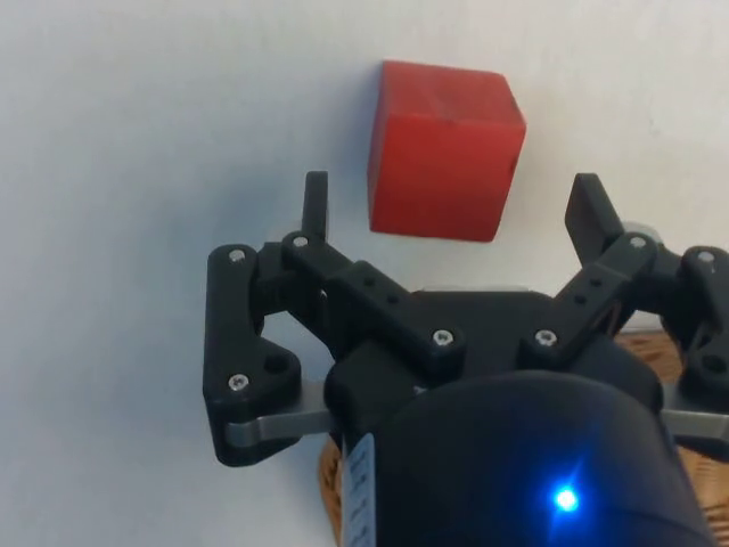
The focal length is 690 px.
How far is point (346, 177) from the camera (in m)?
0.300
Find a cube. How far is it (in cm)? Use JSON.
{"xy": [445, 152], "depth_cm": 23.7}
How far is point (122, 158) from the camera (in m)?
0.293
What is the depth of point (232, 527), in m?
0.459
